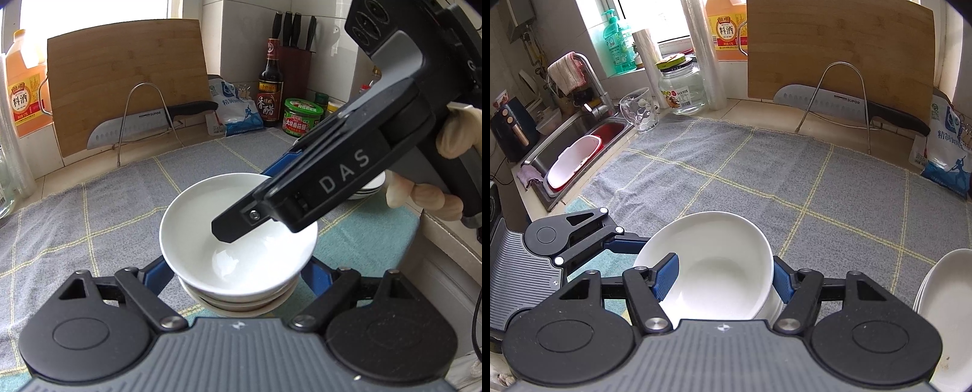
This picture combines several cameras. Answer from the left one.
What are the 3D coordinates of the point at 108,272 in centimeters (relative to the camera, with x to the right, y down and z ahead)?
(-14.9, 8.0, 21.8)

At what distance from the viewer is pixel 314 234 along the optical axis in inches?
5.17

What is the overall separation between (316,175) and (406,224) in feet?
1.182

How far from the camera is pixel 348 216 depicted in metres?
0.318

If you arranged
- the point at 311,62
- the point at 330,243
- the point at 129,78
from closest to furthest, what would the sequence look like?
the point at 330,243 < the point at 129,78 < the point at 311,62

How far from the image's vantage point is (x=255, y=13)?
0.460 meters

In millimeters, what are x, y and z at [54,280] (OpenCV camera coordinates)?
(-224, 95, 194)

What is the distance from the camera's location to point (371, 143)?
6.4 cm

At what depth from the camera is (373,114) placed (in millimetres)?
62

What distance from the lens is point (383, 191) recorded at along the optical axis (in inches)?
14.91

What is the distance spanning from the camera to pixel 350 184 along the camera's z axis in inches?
2.78

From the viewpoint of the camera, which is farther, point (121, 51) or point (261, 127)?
point (261, 127)

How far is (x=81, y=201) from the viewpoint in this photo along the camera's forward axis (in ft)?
1.005

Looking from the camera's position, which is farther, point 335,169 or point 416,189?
point 416,189

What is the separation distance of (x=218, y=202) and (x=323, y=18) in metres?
0.636

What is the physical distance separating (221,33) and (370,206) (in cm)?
52.8

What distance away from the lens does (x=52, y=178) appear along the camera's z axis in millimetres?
359

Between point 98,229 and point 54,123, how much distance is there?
22.9 centimetres

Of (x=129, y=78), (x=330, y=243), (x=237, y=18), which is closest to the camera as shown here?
(x=330, y=243)

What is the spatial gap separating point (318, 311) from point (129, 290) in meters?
0.069

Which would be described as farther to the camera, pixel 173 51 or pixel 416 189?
pixel 173 51

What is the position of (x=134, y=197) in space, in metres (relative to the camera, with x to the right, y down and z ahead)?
(-0.161, -0.008, 0.324)

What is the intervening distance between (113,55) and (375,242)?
1.844ft
